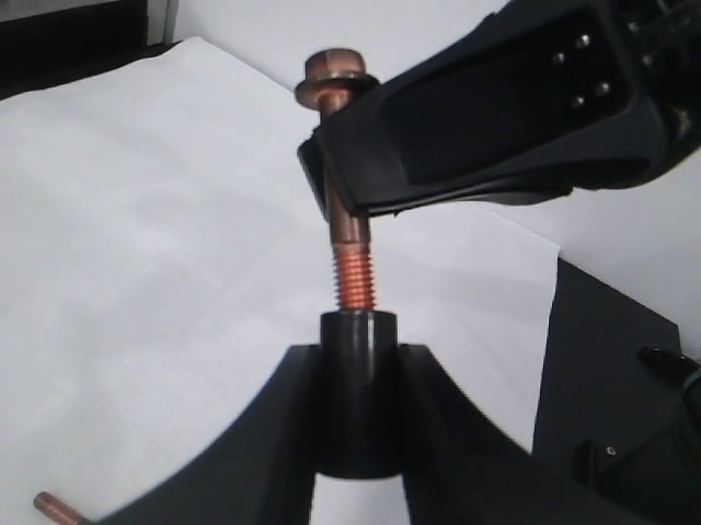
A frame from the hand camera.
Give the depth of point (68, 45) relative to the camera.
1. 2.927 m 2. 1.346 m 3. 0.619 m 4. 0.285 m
3
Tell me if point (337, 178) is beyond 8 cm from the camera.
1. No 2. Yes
2
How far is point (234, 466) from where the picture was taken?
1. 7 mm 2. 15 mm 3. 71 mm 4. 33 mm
3
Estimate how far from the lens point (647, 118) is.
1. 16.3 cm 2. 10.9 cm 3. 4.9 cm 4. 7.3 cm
2
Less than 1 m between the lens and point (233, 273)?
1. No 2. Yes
2
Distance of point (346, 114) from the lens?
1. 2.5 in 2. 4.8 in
2
